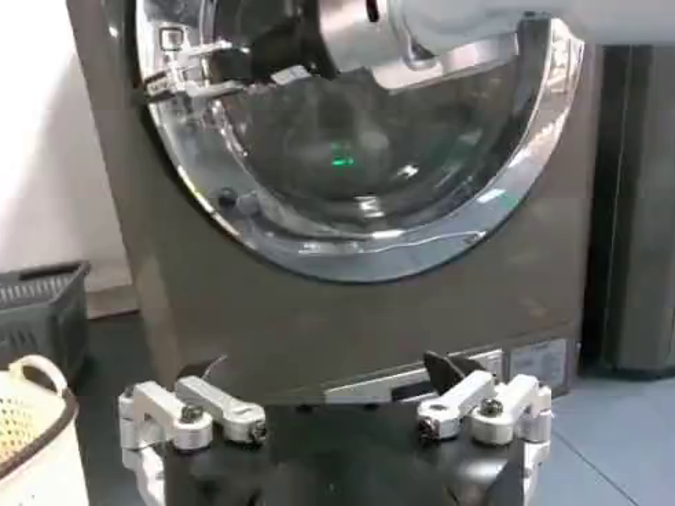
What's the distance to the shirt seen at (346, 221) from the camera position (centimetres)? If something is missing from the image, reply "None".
None
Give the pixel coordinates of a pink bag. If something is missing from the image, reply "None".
None
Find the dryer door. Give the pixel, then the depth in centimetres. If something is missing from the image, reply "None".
(351, 179), 58.1 cm
